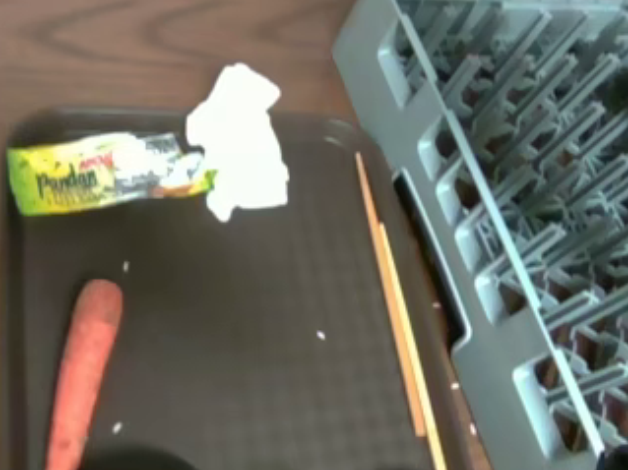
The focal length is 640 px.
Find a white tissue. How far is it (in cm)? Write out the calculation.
Pixel: (231, 120)
Edges: (227, 67), (244, 207)
Apparent size = √((244 − 227)² + (207 − 67)²) = 141 px
Actual size ≈ 11.7 cm
Depth = focal length × actual size ÷ apparent size = 640 × 11.7 ÷ 141 = 53.1 cm
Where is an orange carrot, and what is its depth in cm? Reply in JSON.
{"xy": [99, 305], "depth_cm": 40.1}
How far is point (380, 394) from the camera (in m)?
0.46
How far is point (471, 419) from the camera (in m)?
0.48
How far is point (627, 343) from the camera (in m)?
0.55
